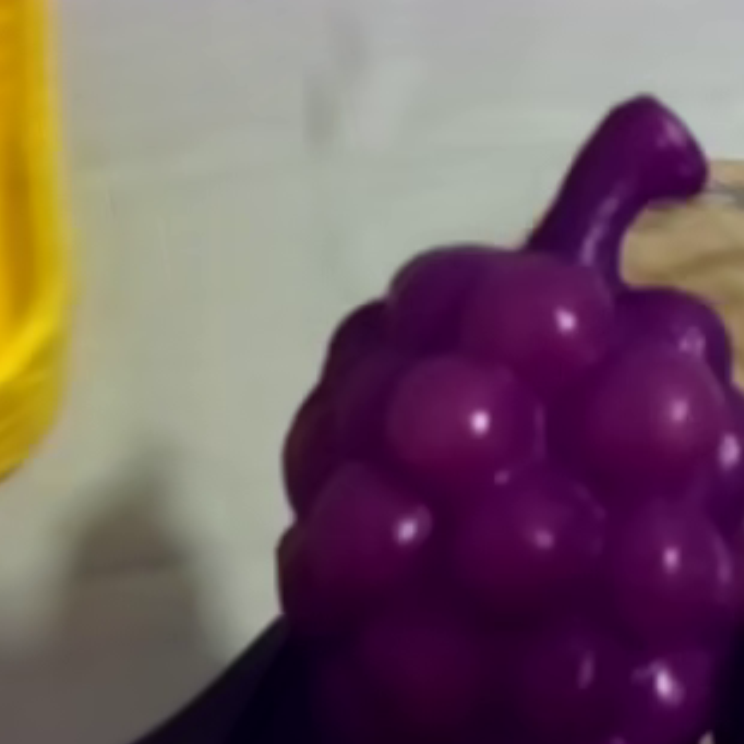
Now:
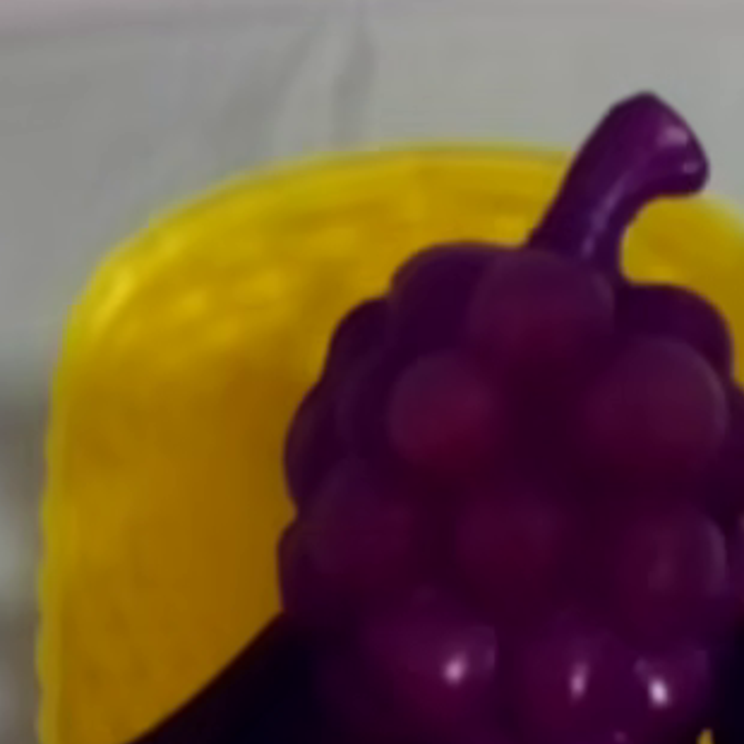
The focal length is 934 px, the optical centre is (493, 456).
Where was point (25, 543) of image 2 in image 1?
out of view
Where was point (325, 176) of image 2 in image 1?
out of view
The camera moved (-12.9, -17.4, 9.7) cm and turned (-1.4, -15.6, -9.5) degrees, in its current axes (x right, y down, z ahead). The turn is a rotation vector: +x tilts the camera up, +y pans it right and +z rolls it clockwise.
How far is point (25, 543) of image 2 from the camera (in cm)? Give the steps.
Match in image 1: out of view, so can't triangulate
Depth by eye ≈ 32.4 cm
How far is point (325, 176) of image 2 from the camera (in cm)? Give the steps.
Match in image 1: out of view, so can't triangulate
Depth by eye ≈ 24.1 cm
